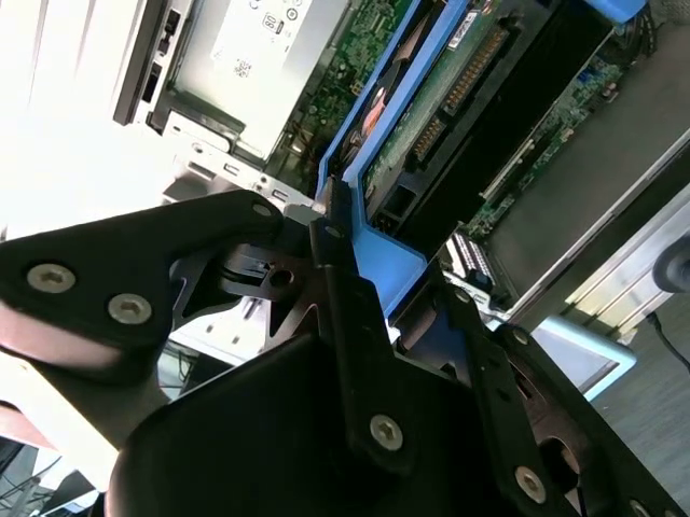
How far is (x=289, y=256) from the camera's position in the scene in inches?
4.18

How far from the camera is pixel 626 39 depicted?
0.363 m

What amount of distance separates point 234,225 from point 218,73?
22.0 cm

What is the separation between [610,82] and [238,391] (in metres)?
0.464

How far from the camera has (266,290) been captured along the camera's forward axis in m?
0.108

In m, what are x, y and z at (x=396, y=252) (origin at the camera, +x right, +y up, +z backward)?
(0.016, 0.001, -0.134)

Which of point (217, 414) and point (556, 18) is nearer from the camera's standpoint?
point (217, 414)

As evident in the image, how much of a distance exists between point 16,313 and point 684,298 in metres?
1.959

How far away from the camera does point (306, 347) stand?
0.266 ft

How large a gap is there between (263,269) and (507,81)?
0.087m

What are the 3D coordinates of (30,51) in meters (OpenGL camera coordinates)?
(-0.310, 0.203, -0.418)

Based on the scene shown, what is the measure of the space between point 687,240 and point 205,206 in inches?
23.58

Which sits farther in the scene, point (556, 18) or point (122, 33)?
point (122, 33)

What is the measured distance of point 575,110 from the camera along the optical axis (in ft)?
1.363

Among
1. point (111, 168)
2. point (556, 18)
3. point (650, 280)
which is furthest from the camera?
point (650, 280)

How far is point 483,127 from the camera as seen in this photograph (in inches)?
5.03

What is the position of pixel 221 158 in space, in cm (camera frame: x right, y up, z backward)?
(-8.4, 6.7, -29.4)

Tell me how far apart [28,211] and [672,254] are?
0.779 meters

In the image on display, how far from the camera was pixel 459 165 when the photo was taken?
5.23 inches

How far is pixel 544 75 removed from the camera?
0.120 metres

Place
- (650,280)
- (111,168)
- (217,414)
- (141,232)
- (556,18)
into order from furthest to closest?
(650,280)
(111,168)
(556,18)
(141,232)
(217,414)

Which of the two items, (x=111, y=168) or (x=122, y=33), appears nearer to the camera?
(x=122, y=33)

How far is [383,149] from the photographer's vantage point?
0.158 meters
